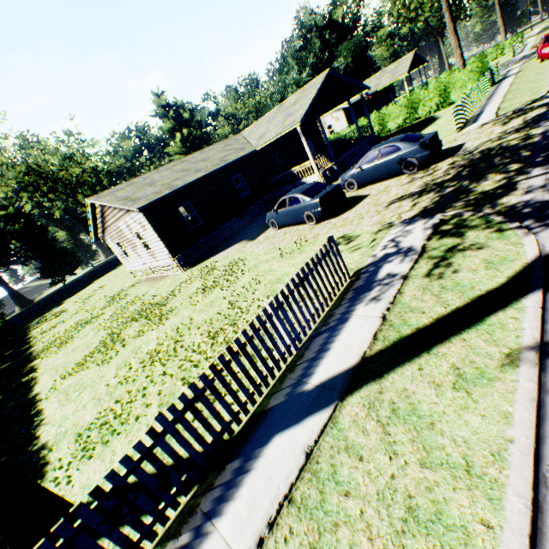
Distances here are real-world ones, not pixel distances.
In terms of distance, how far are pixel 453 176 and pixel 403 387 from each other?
9003 mm

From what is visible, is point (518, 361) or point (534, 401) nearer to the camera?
point (534, 401)

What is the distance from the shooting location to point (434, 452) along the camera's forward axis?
2.98m

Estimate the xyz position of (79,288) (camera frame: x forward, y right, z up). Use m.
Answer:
(44.62, -31.73, -2.30)

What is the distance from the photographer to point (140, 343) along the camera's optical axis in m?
10.3

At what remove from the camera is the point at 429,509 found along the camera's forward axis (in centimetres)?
262

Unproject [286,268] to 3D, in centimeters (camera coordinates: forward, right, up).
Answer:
(978, 44, 20)

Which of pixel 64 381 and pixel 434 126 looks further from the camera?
pixel 434 126

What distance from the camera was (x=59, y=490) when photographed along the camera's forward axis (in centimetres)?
539

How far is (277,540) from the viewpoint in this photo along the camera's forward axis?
117 inches

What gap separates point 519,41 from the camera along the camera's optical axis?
129 feet

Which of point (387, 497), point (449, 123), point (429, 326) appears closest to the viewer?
point (387, 497)

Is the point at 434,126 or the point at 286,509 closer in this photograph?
the point at 286,509

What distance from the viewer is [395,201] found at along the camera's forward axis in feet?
34.4

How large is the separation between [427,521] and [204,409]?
13.4 ft

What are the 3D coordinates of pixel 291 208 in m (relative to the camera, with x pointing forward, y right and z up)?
(13.28, 0.81, 3.18)

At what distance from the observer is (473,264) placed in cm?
524

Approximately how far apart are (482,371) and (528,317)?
1137mm

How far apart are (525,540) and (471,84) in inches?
1188

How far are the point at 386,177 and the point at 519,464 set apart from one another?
1278 cm

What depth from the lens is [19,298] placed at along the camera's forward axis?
72.4 meters

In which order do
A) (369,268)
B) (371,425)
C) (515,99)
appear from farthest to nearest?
(515,99) > (369,268) > (371,425)

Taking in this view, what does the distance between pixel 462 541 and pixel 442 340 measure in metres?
2.38
